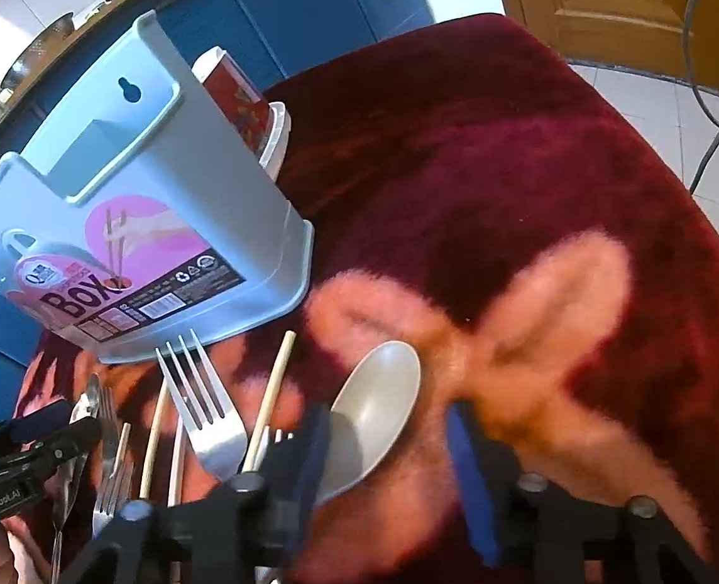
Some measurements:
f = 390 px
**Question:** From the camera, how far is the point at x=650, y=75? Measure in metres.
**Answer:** 0.896

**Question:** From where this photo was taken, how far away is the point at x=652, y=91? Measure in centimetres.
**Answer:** 86.6

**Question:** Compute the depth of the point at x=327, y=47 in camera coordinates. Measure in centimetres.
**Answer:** 90.3

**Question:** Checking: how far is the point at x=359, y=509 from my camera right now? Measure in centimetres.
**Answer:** 11.1

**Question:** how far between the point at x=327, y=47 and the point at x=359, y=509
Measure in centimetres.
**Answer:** 108.9

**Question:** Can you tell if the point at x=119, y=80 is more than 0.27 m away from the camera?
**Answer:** no

